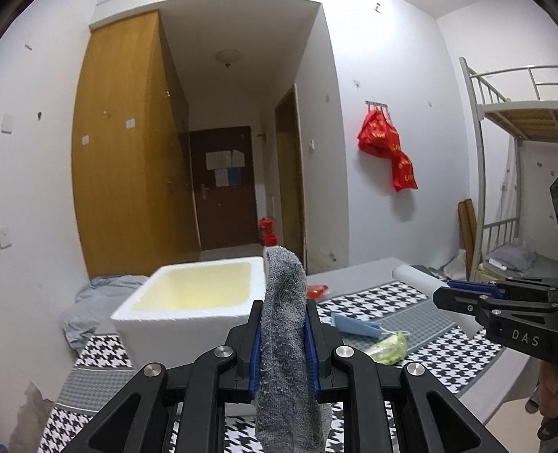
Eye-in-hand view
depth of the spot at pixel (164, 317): 19.3 centimetres
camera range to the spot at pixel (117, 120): 113.3 centimetres
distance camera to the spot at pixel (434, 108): 158.9 centimetres
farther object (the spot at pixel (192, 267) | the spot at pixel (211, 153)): the spot at pixel (211, 153)
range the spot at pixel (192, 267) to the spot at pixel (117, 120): 141.7 centimetres
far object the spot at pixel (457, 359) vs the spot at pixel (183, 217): the spot at pixel (183, 217)
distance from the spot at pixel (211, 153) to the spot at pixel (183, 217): 157.4 centimetres
